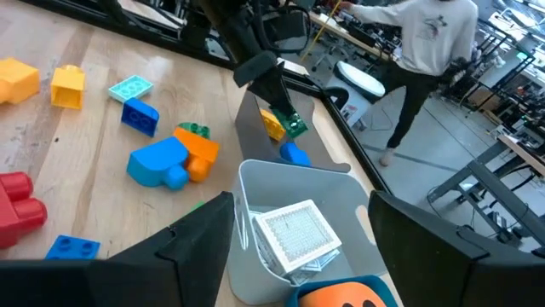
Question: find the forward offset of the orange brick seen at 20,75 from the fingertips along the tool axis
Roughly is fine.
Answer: 0.22 metres.

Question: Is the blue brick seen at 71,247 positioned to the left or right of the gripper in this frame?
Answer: Left.

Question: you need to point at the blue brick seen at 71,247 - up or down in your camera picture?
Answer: Down.

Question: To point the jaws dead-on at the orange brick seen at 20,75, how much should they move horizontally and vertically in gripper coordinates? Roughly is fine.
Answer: Left 0.30 metres / up 0.03 metres.

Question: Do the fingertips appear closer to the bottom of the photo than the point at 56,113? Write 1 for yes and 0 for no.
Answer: 1.

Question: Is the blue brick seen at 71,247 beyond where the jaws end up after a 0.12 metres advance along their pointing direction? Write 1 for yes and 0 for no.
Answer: 0

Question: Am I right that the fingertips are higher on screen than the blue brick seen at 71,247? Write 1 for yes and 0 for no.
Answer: 1.

